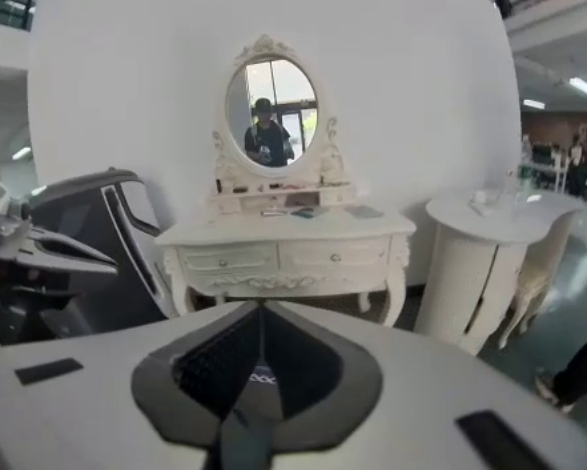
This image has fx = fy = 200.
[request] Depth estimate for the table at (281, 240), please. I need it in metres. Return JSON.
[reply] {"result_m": 0.685}
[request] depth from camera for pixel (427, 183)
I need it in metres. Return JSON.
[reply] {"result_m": 1.032}
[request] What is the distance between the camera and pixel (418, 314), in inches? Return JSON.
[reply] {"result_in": 41.3}
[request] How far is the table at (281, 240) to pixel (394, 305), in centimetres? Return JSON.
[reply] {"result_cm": 55.8}
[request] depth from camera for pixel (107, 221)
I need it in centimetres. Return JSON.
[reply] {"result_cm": 57.9}
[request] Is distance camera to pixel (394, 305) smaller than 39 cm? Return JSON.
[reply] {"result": false}
